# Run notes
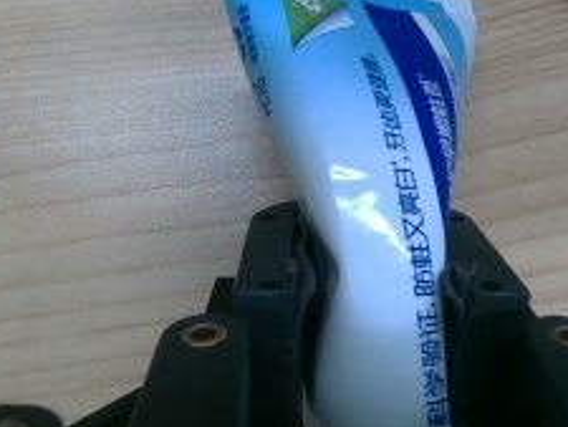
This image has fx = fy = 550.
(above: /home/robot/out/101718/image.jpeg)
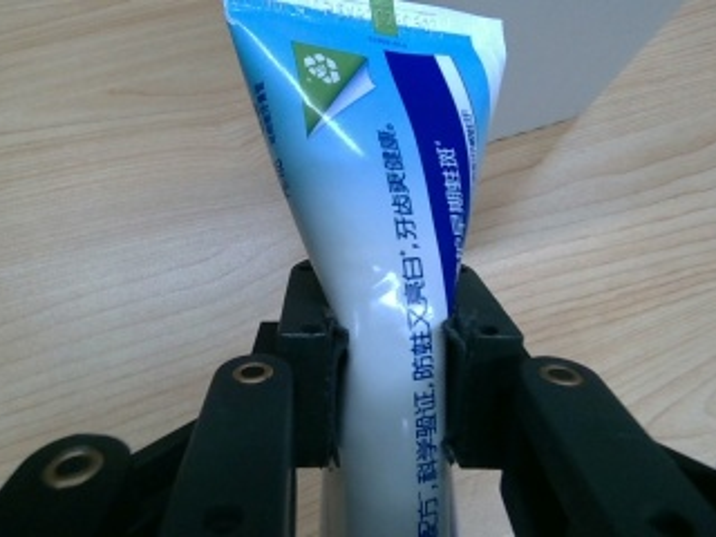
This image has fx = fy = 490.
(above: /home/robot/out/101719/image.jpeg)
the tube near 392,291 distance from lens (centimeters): 8.3
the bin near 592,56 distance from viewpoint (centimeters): 19.1
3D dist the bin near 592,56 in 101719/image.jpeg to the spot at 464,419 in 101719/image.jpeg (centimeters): 16.9
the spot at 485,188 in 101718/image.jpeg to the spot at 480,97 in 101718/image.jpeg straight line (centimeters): 2.2
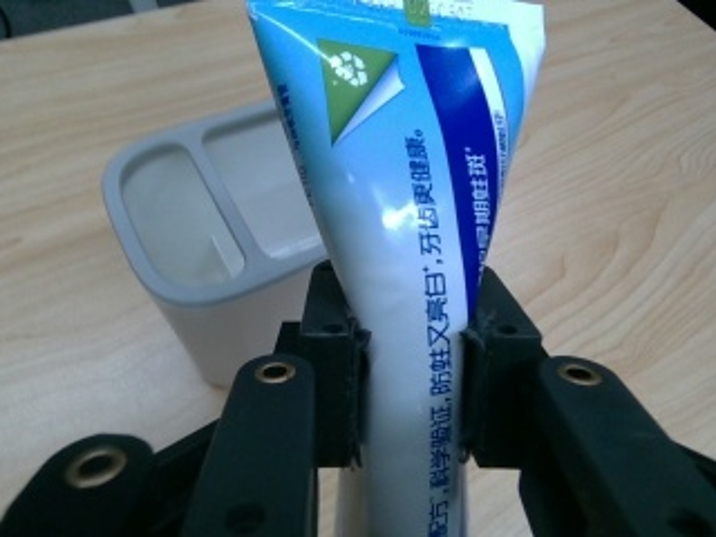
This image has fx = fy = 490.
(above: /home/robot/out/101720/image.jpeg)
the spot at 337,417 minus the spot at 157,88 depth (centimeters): -27.3
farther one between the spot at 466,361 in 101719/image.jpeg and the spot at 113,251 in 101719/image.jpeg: spot at 113,251 in 101719/image.jpeg
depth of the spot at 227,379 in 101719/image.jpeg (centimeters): 7.0
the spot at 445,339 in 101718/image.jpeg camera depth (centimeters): 7.8
